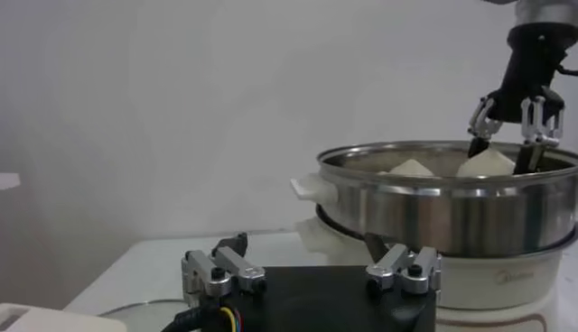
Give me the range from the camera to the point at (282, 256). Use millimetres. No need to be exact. 614 mm
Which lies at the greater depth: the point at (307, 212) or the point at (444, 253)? the point at (307, 212)
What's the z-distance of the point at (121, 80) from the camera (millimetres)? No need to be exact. 648 mm
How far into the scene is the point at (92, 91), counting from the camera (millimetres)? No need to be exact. 651 mm
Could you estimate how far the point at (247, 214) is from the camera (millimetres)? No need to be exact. 726 mm
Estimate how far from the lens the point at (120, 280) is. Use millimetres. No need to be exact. 544 mm
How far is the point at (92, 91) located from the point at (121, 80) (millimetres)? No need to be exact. 70 mm
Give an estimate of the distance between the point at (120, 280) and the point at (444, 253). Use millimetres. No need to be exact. 543 mm
